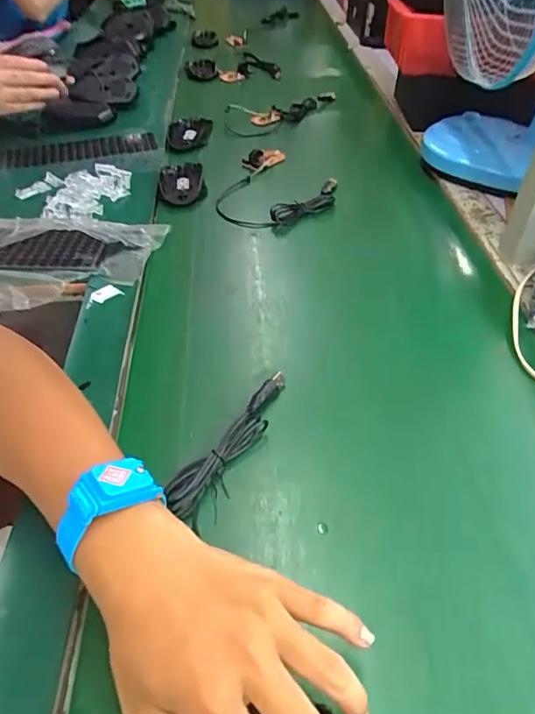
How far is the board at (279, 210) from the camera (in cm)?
69.4
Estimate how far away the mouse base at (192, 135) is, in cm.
81.1
